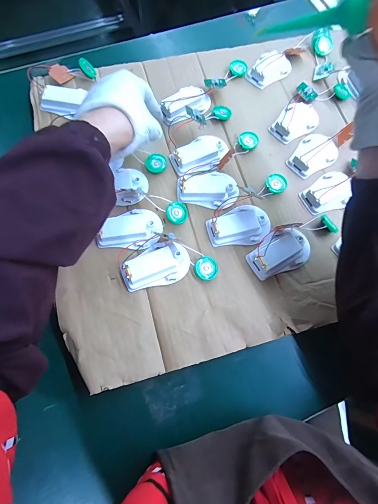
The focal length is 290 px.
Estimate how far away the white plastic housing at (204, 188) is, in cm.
37.8
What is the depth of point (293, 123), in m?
0.416
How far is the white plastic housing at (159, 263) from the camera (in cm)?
34.0
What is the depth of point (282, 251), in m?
0.346
